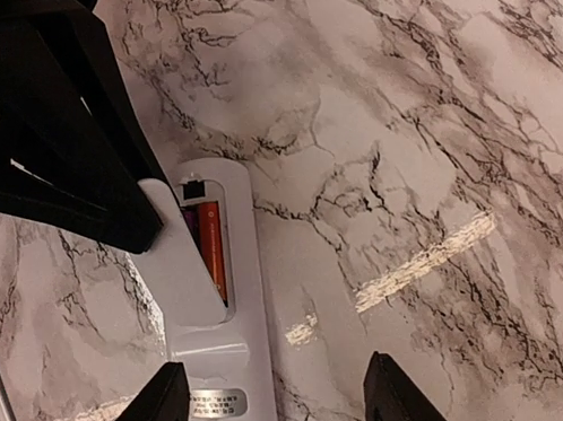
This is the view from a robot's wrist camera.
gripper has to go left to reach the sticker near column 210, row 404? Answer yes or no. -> yes
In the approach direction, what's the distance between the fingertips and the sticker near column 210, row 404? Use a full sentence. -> Moving straight along its axis, the tool tip reaches the level of the sticker near column 210, row 404 after 2.2 centimeters.
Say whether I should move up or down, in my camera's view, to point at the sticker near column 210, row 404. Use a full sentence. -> For pointing at the sticker near column 210, row 404, the required shift in the wrist image is down.
